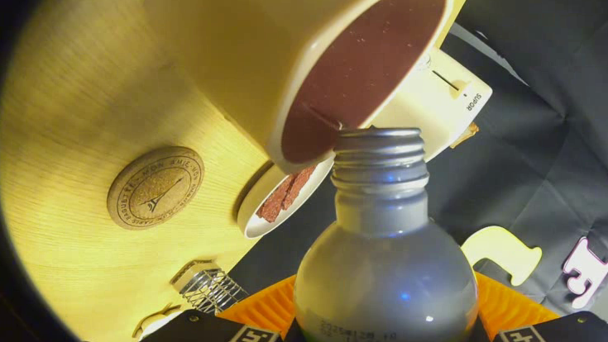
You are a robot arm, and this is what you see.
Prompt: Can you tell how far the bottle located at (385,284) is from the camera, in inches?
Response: about 2.8 in

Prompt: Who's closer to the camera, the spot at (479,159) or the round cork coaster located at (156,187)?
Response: the round cork coaster located at (156,187)

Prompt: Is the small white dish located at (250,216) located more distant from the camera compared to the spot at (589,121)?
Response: no

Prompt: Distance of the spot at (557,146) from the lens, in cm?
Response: about 64.7 cm

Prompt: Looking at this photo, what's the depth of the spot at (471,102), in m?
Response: about 0.305 m

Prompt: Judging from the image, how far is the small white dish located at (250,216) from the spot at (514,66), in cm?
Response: about 98.6 cm

